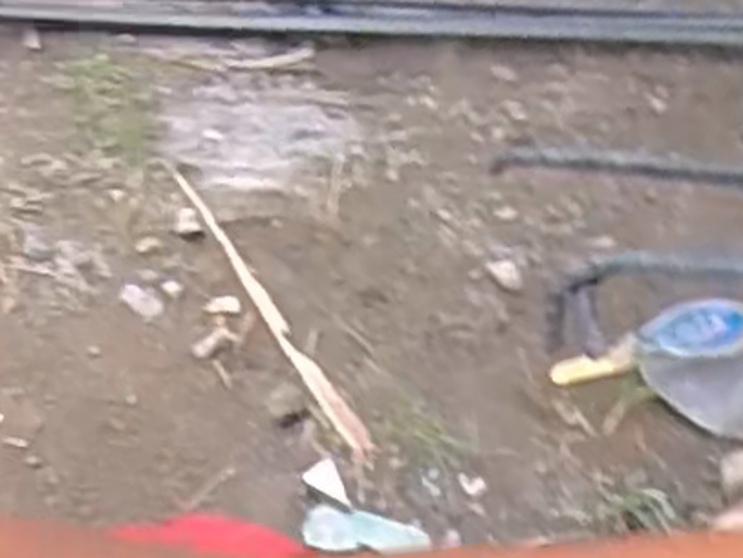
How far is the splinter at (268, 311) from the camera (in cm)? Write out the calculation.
Opposite edges: (170, 171), (372, 458)
Physical size ≈ 21.3 cm
Size in the image = √((372 − 170)² + (458 − 171)²) = 351 px
Focal length ≈ 1240 px
Depth = focal length × physical size ÷ size in the image = 1240 × 21.3 ÷ 351 = 75.2 cm
